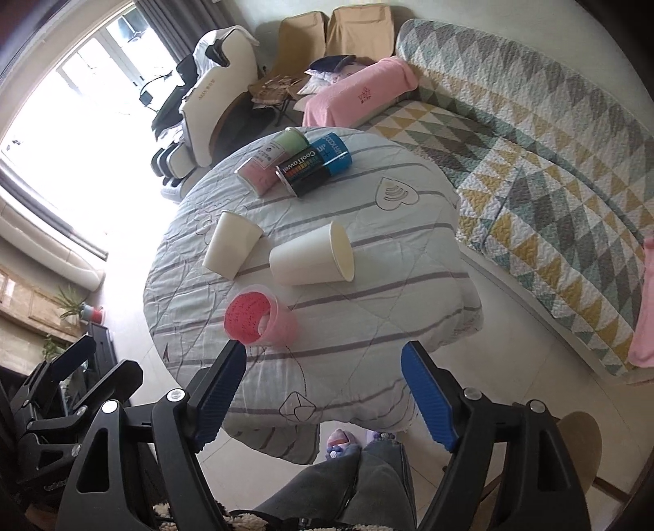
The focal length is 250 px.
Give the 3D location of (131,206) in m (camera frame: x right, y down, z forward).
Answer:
(-2.139, -0.821, 2.140)

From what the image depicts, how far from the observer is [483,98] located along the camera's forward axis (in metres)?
0.685

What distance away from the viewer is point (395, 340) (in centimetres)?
26.5

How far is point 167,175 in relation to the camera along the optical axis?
1.519 meters

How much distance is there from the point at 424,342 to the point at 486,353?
73.2 centimetres

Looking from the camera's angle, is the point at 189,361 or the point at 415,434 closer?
the point at 189,361

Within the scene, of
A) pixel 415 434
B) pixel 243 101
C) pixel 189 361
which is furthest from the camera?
pixel 243 101

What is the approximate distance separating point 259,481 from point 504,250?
4.250ft

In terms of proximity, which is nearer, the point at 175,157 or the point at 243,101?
the point at 175,157

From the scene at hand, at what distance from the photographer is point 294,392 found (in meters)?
0.270

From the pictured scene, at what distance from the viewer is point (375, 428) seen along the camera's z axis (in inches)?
13.29

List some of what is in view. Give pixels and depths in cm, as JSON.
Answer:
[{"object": "green-and-pink canister", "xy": [270, 161], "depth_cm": 37.6}, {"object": "pink plastic cup", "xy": [260, 317], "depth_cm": 31.4}]

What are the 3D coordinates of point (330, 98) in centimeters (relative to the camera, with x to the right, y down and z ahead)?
(3.1, -68.7, 77.2)

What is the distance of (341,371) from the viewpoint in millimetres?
266

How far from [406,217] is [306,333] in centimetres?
19.8

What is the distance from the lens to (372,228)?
32.4 centimetres

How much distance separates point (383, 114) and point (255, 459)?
1616mm

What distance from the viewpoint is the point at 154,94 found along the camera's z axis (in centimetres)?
131.2
